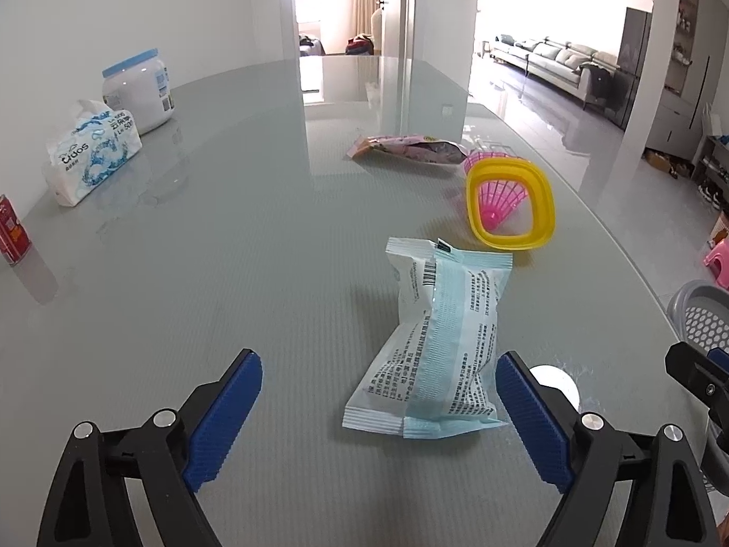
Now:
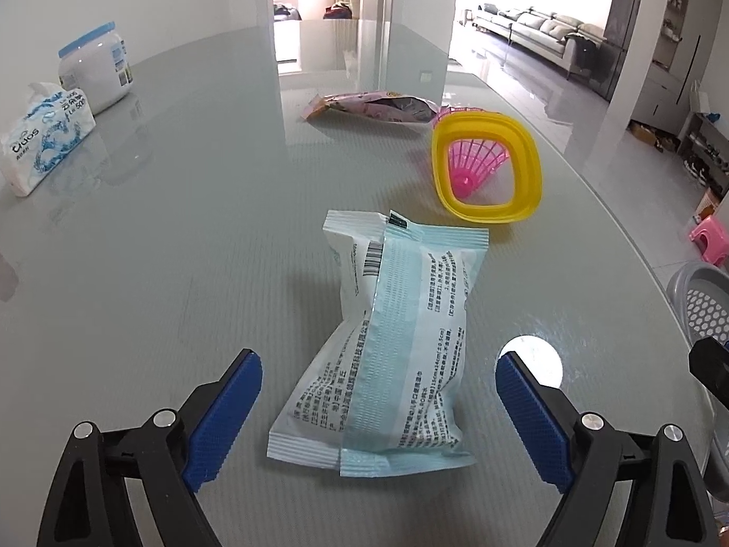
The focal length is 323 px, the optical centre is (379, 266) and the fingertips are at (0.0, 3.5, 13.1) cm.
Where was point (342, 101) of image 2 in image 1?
[384, 143]
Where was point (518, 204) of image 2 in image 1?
[535, 234]
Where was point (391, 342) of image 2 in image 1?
[446, 332]
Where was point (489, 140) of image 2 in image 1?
[511, 181]
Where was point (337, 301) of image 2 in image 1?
[392, 308]
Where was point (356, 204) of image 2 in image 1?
[406, 233]
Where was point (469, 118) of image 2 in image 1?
[495, 163]
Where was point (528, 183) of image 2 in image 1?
[543, 216]
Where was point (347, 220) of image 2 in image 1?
[405, 245]
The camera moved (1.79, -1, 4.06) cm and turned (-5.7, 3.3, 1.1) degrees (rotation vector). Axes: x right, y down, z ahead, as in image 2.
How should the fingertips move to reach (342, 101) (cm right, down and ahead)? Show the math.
Match in image 1: (384, 143)
Lens distortion: too large to triangulate
Estimated depth ~ 25.8 cm
Right of the camera ~ -3.3 cm
Down from the camera ~ -14.5 cm
Offset = (right, down, depth) - fingertips = (-3.3, -14.5, 25.8) - (0.0, 3.5, 13.1) = (-3.3, -18.0, 12.7) cm
If I closed now, would that point be between the fingertips? no
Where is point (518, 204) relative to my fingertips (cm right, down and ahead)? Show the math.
Match in image 1: (535, 234)
Lens distortion: small
With the camera's turn undone = (535, 234) rotated by (5.7, -3.3, -1.1) degrees = (514, 200)
Disparity in x = 514 - 518 = -4 px, too small to triangulate
Estimated depth ~ 19.0 cm
Right of the camera ~ 8.8 cm
Down from the camera ~ -3.9 cm
Offset = (right, down, depth) - fingertips = (8.8, -3.9, 19.0) - (0.0, 3.5, 13.1) = (8.8, -7.4, 5.9) cm
If I closed now, would that point be between the fingertips? no
